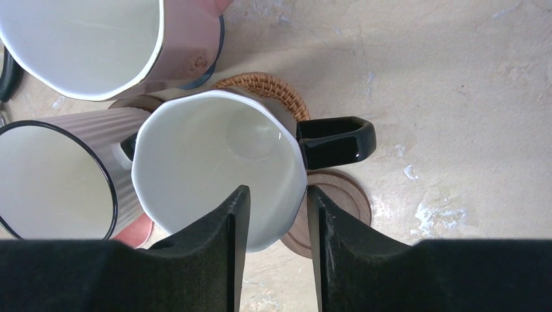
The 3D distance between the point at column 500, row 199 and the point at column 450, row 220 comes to 43 millimetres.
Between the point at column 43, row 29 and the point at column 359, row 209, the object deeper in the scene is the point at column 359, row 209.
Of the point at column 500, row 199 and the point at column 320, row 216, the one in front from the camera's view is the point at column 320, row 216.
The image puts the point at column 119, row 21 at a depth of 178 millimetres.
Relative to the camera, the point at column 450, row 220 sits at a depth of 249 millimetres.
